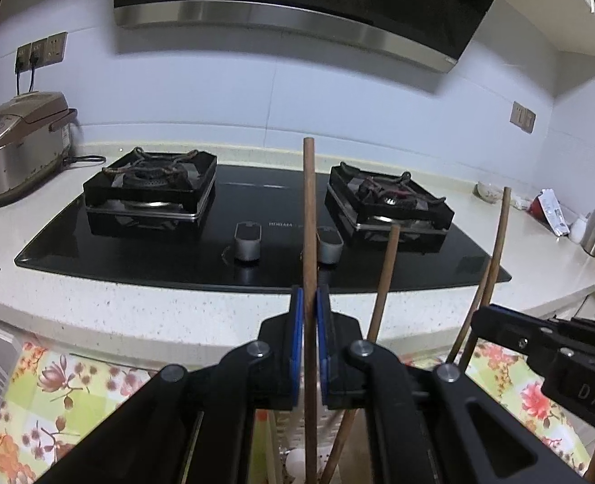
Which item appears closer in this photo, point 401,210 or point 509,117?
point 401,210

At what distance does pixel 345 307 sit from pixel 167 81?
0.706 meters

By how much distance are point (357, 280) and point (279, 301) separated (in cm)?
10.8

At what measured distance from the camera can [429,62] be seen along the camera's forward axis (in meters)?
0.574

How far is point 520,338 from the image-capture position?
0.323ft

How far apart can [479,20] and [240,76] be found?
664 millimetres

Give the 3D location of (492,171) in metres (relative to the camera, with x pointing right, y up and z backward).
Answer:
(0.775, 0.271, -0.882)

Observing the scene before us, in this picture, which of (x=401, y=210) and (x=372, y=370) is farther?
(x=401, y=210)

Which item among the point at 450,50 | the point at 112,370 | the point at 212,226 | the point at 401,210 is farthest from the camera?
the point at 450,50

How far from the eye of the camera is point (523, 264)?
1.489 ft

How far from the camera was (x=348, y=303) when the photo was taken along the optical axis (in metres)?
0.311

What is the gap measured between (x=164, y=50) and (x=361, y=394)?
2.674ft

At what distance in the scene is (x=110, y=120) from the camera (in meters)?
0.613

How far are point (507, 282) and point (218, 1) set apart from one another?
2.696 feet

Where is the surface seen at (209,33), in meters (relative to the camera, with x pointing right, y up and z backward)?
(-0.236, 0.534, -0.544)

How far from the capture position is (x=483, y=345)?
0.384 metres

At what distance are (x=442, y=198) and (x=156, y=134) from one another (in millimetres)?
737

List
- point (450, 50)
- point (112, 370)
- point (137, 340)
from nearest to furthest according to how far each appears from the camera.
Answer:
point (137, 340) < point (112, 370) < point (450, 50)

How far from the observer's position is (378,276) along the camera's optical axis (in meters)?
0.358

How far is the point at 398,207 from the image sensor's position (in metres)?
0.455

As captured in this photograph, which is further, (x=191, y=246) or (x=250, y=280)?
(x=191, y=246)

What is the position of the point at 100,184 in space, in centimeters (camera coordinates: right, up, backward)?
(-31.9, 8.6, -35.8)

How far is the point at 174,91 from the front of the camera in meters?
0.613
